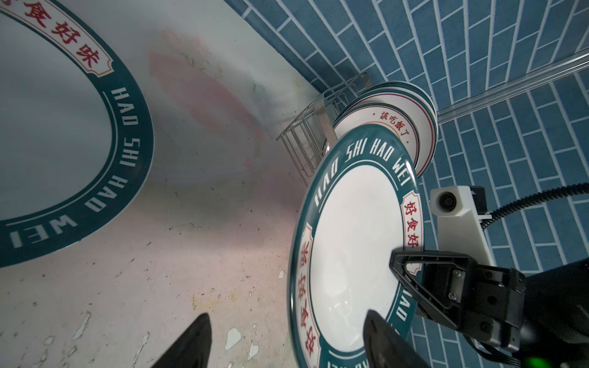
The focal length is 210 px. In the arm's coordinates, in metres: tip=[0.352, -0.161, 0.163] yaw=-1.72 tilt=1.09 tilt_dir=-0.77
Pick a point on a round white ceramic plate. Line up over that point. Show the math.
Round white ceramic plate: pixel (76, 129)
Spot straight below the gripper: (160, 302)
Gap right in the image ≈ -0.086 m
Gap up in the image ≈ 0.120 m
Image right, in the arm's axes = (cos(yaw), sin(yaw)) = (cos(-1.72), sin(-1.72)) = (-0.149, -0.989)
Image up, in the arm's axes = (-sin(yaw), cos(yaw)) = (0.989, -0.149)
Move = gap right × image right + gap up × image up = -0.086 × (-0.149, -0.989) + 0.120 × (0.989, -0.149) = (0.131, 0.067) m
Goal = tip + move = (0.352, -0.161) + (0.131, 0.067) = (0.483, -0.094) m
Distance to move = √(0.131² + 0.067²) = 0.147 m
Lined up already (within 0.02 m)? 0.147 ≥ 0.02, so no
